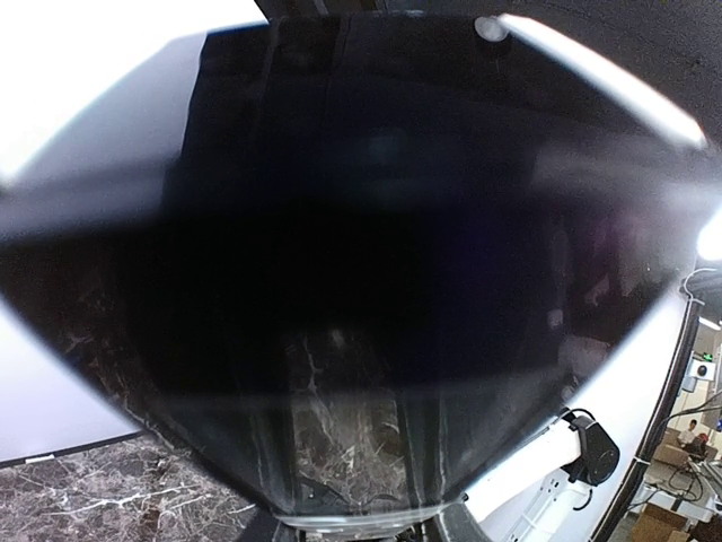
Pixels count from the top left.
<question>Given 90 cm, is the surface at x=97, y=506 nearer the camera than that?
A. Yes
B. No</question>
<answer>A</answer>
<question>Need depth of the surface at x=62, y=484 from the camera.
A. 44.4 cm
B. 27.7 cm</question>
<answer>A</answer>
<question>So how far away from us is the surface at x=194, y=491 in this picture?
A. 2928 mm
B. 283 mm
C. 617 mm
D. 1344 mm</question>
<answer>C</answer>
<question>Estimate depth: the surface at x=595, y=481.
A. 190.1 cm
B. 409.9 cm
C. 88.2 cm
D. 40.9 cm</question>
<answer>D</answer>
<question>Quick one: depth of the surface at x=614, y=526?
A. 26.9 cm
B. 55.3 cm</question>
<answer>B</answer>
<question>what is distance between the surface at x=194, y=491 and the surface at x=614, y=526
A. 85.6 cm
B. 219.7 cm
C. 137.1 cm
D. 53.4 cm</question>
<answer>A</answer>
